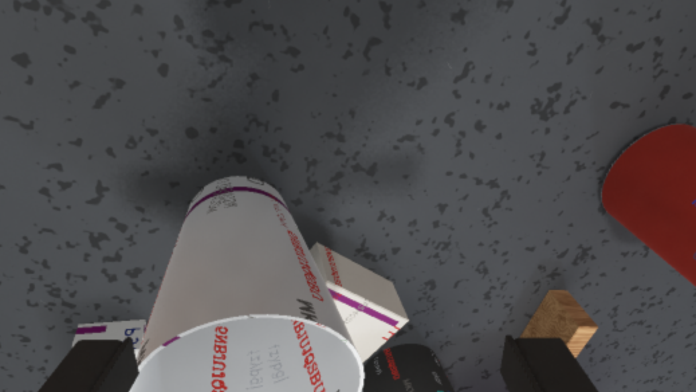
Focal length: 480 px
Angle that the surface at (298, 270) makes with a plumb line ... 7 deg
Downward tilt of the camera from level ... 55 deg
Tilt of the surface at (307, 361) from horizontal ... 83 deg
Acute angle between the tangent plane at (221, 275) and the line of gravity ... 7 deg
